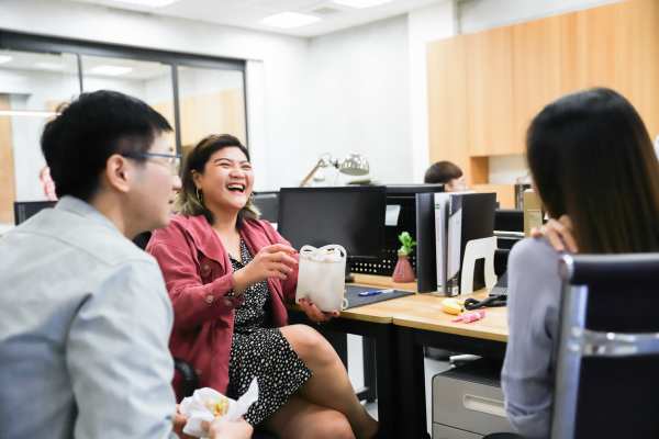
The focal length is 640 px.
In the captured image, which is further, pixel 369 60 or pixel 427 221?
pixel 369 60

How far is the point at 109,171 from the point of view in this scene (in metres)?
1.06

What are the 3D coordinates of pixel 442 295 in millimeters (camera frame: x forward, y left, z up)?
(2268, -402, -272)

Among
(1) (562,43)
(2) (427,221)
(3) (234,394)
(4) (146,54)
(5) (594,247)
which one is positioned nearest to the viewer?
(5) (594,247)

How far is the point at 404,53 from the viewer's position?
6.64 m

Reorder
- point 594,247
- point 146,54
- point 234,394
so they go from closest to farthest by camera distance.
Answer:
point 594,247 → point 234,394 → point 146,54

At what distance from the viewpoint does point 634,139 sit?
1000mm

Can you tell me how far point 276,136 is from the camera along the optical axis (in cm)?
727

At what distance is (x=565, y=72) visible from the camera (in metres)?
5.17

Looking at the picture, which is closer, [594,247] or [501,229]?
[594,247]

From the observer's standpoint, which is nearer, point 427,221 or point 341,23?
point 427,221

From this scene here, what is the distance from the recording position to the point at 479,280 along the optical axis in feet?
7.67

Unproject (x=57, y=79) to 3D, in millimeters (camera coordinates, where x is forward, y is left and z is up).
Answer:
(5652, 2419, 1246)

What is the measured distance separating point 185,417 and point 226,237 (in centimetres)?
94

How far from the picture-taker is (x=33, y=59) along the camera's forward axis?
18.1ft

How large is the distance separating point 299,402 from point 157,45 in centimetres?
498

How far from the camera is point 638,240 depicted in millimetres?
992

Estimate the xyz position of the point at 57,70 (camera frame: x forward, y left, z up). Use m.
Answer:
(5.65, 2.42, 1.32)

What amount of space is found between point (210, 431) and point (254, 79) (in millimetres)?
6080

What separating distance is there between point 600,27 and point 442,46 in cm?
152

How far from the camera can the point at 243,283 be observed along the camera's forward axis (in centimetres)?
183

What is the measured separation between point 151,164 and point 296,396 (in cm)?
113

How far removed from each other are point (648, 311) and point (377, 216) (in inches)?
65.1
